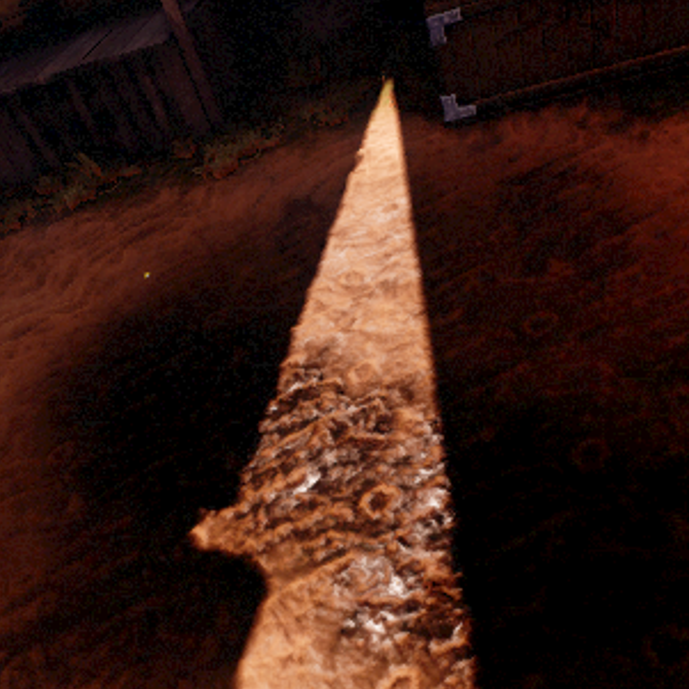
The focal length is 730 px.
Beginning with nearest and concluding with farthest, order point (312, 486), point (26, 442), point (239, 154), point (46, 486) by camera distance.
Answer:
1. point (312, 486)
2. point (46, 486)
3. point (26, 442)
4. point (239, 154)

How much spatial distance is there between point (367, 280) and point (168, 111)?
3697 mm

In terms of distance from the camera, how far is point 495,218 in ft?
16.8

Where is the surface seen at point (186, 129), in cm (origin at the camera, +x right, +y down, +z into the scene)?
(-160, -205, 766)

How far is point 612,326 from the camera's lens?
13.1ft

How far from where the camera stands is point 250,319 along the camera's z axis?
505 centimetres

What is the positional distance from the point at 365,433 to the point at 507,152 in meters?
2.83

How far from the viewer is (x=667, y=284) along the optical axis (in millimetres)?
4096

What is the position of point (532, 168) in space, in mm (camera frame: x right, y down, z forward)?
(1286, -1161, 5490)

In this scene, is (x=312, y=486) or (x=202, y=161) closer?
(x=312, y=486)

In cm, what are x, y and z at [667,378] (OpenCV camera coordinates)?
(152, 20, 359)

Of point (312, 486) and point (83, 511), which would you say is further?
point (83, 511)

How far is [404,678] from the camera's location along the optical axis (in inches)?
107

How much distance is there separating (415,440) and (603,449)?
895mm

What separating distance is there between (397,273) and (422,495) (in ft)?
6.27

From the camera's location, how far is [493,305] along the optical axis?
441 centimetres

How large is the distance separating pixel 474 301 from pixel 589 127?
1.97 m

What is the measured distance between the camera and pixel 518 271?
459cm

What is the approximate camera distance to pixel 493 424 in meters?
3.66

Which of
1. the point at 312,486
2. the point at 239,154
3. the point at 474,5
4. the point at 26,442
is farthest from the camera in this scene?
the point at 239,154

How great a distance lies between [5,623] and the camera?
3496 millimetres

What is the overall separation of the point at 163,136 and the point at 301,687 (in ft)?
20.5

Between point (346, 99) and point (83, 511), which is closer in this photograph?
point (83, 511)
